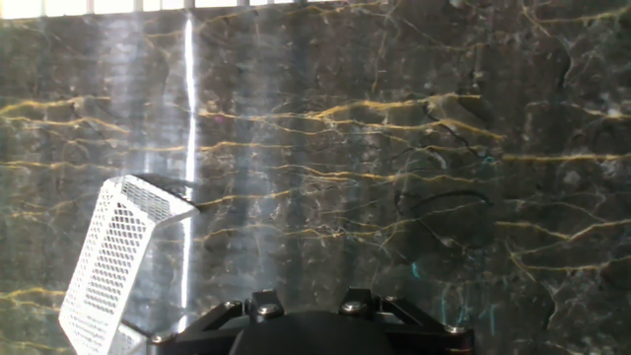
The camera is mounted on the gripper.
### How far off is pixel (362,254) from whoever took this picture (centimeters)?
About 29.7cm.

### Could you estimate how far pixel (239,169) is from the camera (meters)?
The camera is 0.310m from pixel (239,169).

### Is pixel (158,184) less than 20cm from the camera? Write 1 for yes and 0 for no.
0

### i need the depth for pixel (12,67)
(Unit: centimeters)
I'd say 34.2cm.

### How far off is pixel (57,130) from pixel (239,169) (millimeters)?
Just about 148mm.

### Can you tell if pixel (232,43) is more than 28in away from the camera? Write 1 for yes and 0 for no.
0

